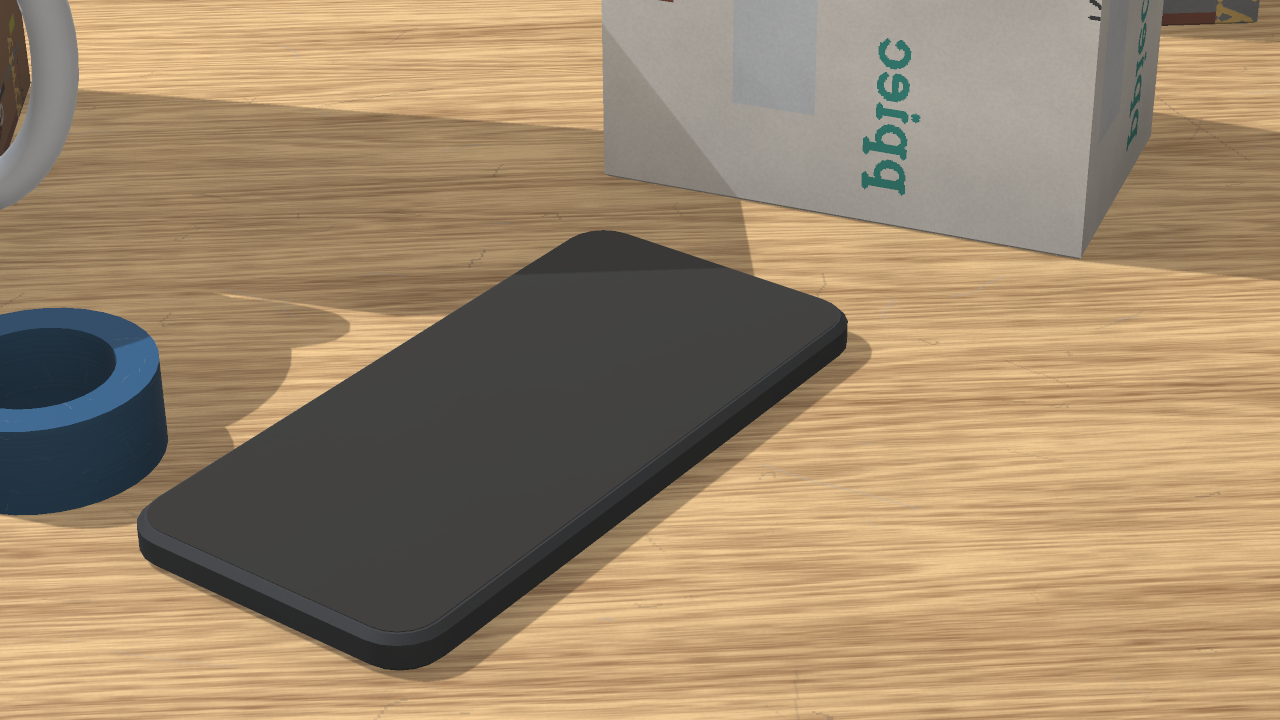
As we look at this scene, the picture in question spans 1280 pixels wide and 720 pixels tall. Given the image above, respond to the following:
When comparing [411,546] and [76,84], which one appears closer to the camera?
[411,546]

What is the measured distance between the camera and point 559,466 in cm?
53.1

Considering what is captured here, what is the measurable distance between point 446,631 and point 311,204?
18.5cm

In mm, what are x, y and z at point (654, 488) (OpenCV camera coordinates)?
(3, 25, 533)

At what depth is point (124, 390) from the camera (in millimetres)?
536

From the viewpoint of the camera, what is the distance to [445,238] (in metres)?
0.63

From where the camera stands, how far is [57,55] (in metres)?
0.58

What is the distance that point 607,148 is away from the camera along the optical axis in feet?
2.14

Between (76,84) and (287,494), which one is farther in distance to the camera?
(76,84)

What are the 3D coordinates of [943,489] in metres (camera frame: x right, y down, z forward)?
(0.060, 0.025, 0.538)

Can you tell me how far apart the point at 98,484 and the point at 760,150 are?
184mm

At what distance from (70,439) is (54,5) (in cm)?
10.2

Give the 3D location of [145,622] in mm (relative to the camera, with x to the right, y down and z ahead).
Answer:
(-91, 48, 501)

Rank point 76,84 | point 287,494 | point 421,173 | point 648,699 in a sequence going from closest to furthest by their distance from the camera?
point 648,699, point 287,494, point 76,84, point 421,173

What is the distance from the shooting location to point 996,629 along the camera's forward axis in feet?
1.63

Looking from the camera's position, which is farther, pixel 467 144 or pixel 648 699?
pixel 467 144

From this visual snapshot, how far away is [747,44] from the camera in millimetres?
625

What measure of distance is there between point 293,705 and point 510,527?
0.06m

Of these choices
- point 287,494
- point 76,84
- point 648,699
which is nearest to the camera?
point 648,699

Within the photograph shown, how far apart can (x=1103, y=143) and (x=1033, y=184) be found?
1.9cm

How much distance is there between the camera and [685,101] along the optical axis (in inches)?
25.14

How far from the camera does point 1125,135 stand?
2.103 feet

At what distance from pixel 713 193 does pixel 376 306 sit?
9.2 centimetres
